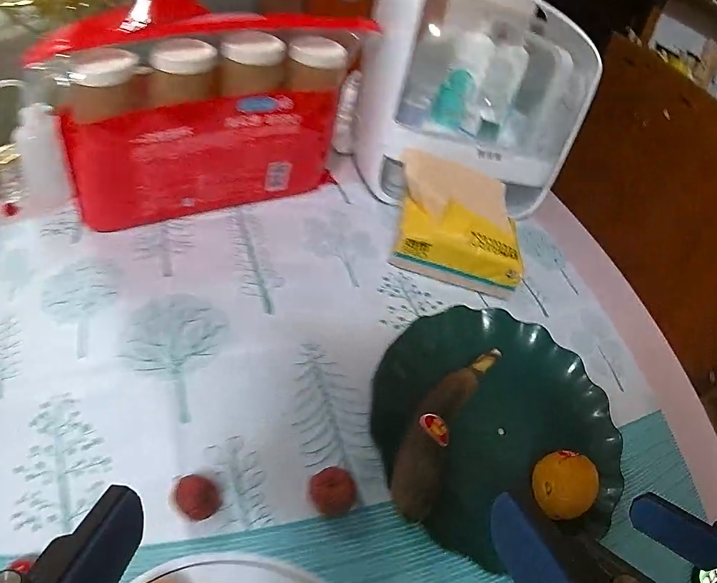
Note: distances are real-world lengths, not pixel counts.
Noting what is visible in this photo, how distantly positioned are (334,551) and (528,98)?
53.1 centimetres

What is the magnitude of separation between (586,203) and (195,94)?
204.2cm

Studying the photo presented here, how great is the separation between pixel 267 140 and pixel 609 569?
43.1cm

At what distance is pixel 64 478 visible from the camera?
23.7cm

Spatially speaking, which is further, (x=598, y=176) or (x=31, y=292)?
(x=598, y=176)

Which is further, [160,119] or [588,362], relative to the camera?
[588,362]

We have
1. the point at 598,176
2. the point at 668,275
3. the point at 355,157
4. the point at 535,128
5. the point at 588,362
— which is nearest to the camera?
the point at 588,362

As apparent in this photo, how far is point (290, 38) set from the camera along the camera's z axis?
0.371 metres

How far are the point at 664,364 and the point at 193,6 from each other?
65.1 centimetres

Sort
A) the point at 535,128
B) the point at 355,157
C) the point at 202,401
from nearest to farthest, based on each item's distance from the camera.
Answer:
the point at 202,401 → the point at 535,128 → the point at 355,157

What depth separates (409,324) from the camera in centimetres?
36.6

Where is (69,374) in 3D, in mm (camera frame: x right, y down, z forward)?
(-231, 59, 293)

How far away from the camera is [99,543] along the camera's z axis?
0.072 meters

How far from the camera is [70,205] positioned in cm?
43.2

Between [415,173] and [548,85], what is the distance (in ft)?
0.693

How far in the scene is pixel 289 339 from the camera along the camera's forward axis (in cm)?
36.3

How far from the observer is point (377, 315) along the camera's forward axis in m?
0.404

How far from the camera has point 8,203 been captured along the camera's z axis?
1.357ft

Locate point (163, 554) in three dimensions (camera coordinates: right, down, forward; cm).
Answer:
(-12.4, 16.5, 22.3)

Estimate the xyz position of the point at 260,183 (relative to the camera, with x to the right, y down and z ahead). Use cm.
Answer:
(-10.4, -11.9, 46.0)

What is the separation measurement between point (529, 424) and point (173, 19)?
466 millimetres

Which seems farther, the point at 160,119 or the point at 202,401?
the point at 160,119

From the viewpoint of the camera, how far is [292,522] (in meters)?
0.259
